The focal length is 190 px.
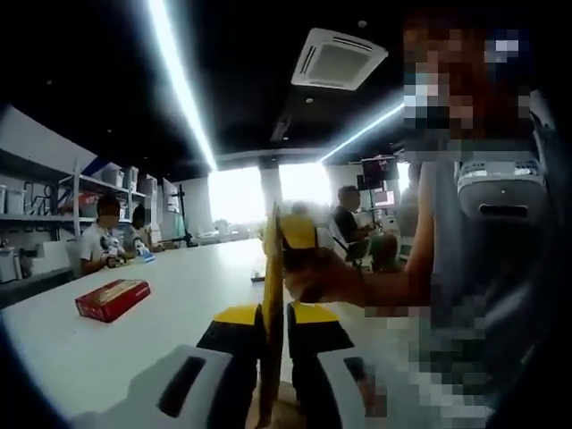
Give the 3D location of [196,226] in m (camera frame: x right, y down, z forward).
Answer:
(-2.353, 0.281, 4.889)

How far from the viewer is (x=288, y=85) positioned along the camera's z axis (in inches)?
93.69

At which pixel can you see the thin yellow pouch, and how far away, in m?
(271, 268), 0.108 m

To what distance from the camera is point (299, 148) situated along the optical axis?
4.905 meters

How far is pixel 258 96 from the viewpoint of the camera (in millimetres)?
2587

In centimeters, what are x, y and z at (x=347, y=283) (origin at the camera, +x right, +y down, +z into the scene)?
(9.5, 9.7, 25.0)

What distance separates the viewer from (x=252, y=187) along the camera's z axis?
16.995ft

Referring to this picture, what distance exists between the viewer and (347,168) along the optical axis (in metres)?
5.493

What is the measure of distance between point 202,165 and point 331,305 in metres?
5.390

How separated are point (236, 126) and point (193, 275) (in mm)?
3504

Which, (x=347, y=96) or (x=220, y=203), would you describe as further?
(x=220, y=203)

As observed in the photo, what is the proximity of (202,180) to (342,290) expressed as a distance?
17.980ft

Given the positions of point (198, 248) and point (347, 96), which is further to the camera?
point (347, 96)

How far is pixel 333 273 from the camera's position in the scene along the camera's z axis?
0.239 m

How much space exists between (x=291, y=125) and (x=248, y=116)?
1.042 meters

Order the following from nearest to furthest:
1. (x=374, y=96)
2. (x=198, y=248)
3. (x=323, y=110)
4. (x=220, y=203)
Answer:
1. (x=198, y=248)
2. (x=374, y=96)
3. (x=323, y=110)
4. (x=220, y=203)

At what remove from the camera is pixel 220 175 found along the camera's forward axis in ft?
16.845

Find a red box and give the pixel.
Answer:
(112,298)

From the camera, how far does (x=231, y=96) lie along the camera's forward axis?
2.462 meters
